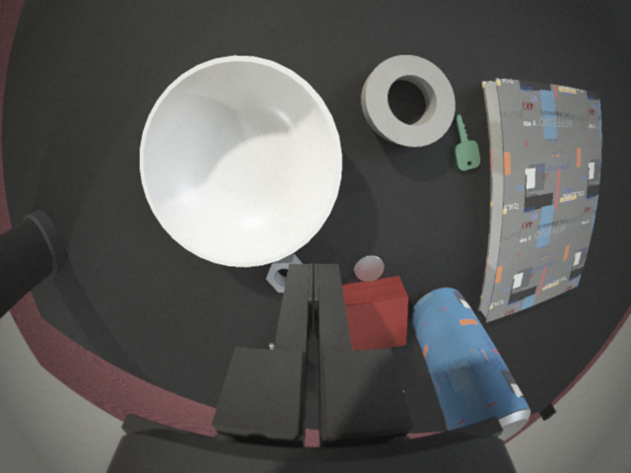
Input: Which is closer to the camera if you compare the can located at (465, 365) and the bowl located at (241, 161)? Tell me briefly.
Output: It's the can.
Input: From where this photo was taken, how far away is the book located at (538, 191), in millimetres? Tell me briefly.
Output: Somewhere near 147 millimeters.
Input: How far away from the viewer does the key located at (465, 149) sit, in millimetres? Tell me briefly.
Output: Maybe 155 millimeters.
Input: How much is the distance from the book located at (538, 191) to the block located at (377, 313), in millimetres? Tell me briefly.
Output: About 163 millimeters apart.
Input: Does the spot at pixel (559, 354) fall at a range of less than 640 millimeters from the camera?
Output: Yep
